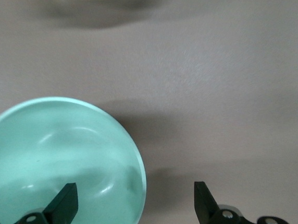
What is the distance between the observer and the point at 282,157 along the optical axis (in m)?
0.20

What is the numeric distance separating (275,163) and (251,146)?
0.103 ft

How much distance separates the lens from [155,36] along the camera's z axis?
0.643 ft

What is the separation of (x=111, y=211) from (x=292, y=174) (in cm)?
18.7

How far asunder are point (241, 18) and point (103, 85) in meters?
0.15

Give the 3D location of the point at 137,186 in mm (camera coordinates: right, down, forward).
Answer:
(-11, 69, 188)

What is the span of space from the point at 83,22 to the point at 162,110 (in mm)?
115

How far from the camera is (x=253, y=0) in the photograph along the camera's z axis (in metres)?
0.20

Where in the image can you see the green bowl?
(54,158)

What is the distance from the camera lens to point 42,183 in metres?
0.20

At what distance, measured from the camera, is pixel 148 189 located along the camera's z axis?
206mm

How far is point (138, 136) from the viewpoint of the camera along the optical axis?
0.20m

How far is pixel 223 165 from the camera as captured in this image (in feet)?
0.67

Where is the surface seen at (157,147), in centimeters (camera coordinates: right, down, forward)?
(0.9, 3.5, 20.3)

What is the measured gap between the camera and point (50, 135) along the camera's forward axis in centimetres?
19.7
